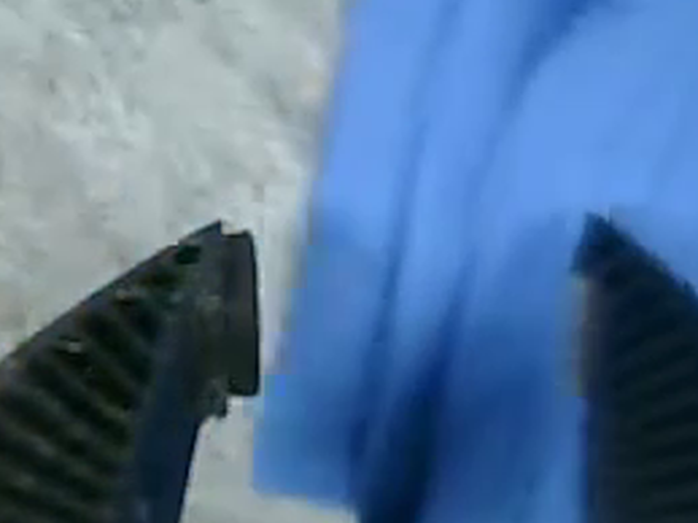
The point at (157, 55) is at a depth of 12.9cm.
The point at (262, 270) is at a depth of 14.5cm.
The point at (653, 233) is at a depth of 13.4cm.
The point at (187, 173) is at a depth of 13.8cm.
The point at (349, 184) is at a depth of 13.5cm.
The point at (397, 338) is at a depth of 14.4cm.
